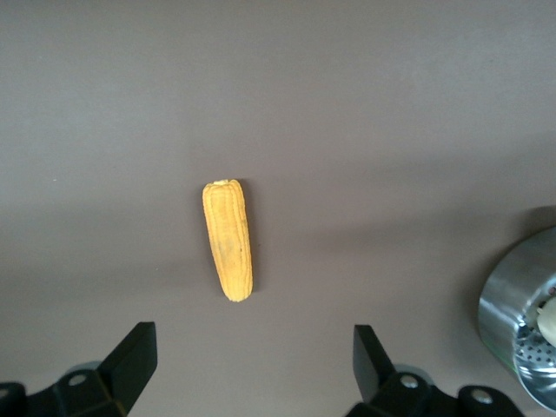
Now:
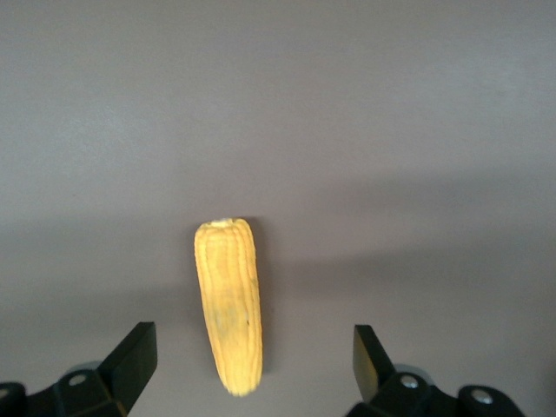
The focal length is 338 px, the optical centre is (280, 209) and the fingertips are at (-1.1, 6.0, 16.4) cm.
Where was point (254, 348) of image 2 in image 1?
[246, 268]
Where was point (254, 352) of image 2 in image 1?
[246, 270]
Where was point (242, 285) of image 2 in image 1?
[236, 224]
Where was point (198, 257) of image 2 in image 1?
[205, 205]
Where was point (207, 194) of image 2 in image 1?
[209, 163]
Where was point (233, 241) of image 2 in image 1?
[229, 194]
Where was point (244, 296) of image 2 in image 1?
[238, 231]
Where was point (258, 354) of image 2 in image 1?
[249, 272]
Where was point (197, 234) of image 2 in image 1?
[204, 190]
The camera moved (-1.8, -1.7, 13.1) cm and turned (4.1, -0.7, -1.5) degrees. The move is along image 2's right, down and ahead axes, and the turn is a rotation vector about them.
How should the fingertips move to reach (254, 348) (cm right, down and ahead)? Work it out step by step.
In image 1: (246, 268)
Lens distortion: small
With the camera's turn undone = (246, 268) rotated by (-4.1, 0.7, 1.5) degrees = (248, 292)
Parallax in y = 292 - 348 = -56 px
Pixels from centre = 292 - 209 = 83 px
Depth = (focal length * move down - pixels from centre * move ahead) / parallax = (338 * (-1.7) - 83 * 13.1) / (-56) = (-574.6 - 1087.3) / (-56) = -1661.9 / (-56) = 29.7 cm
Right of the camera = (x - centre x) * depth / focal length = (254 - 280) * 29.7 / 338 = -2.3 cm
Down from the camera = (y - centre y) * depth / focal length = (348 - 209) * 29.7 / 338 = 12.2 cm
Offset = (right, down, depth) - fingertips = (-2.3, 12.2, 29.7) - (-1.1, 6.0, 16.4) = (-1.2, 6.2, 13.3) cm
Between the fingers? no
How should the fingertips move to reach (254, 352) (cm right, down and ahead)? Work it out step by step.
In image 1: (246, 270)
Lens distortion: small
With the camera's turn undone = (246, 270) rotated by (-4.1, 0.7, 1.5) degrees = (248, 294)
Parallax in y = 294 - 352 = -58 px
Pixels from centre = 294 - 209 = 85 px
Depth = (focal length * move down - pixels from centre * move ahead) / parallax = (338 * (-1.7) - 85 * 13.1) / (-58) = (-574.6 - 1113.5) / (-58) = -1688.1 / (-58) = 29.1 cm
Right of the camera = (x - centre x) * depth / focal length = (254 - 280) * 29.1 / 338 = -2.2 cm
Down from the camera = (y - centre y) * depth / focal length = (352 - 209) * 29.1 / 338 = 12.3 cm
Offset = (right, down, depth) - fingertips = (-2.2, 12.3, 29.1) - (-1.1, 6.0, 16.4) = (-1.1, 6.3, 12.7) cm
Between the fingers? no
